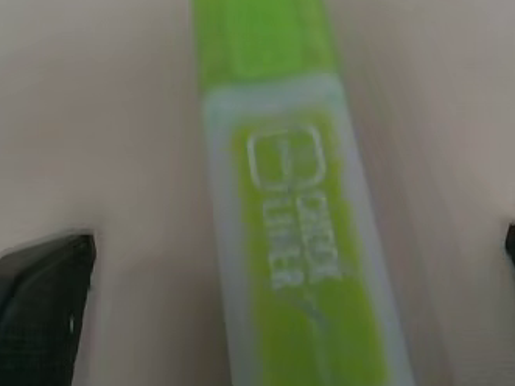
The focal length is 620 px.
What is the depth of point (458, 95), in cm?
11.3
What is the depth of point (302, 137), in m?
0.090
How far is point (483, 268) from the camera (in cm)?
9.9
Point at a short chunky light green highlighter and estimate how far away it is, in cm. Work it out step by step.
Position in the image: (302, 245)
Endpoints: (219, 269), (382, 252)
Span in pixels = √((382 − 219)² + (269 − 252)²) = 164 px
True span ≈ 2.2 cm
Distance from the camera = focal length × true span ÷ span in pixels = 620 × 2.2 ÷ 164 = 8.3 cm
